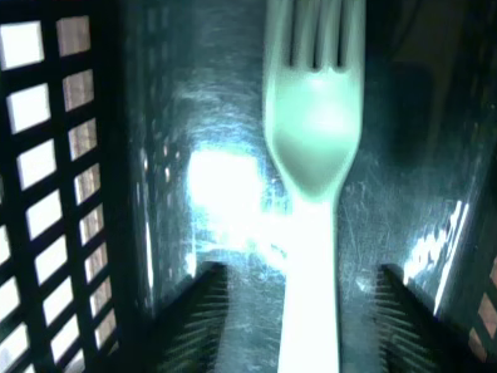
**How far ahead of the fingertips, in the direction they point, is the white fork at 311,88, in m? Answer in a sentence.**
Counting only the direction the gripper points, the white fork at 311,88 is ahead of the jaw tips by 0.019 metres.

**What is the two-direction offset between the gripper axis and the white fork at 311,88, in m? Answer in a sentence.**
To line the gripper up with the white fork at 311,88 in its own frame, it should move 0.003 metres to the right and 0.044 metres up.

